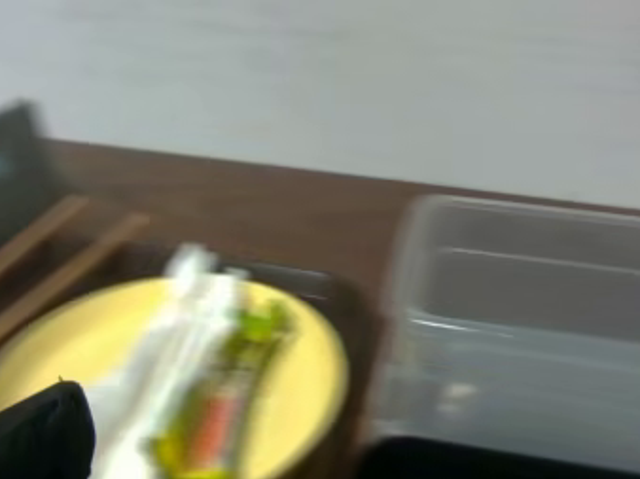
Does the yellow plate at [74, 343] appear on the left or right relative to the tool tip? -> left
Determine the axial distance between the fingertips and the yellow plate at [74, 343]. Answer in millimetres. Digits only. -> 228
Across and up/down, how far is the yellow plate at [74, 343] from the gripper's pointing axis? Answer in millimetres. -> 188 to the left; 151 down
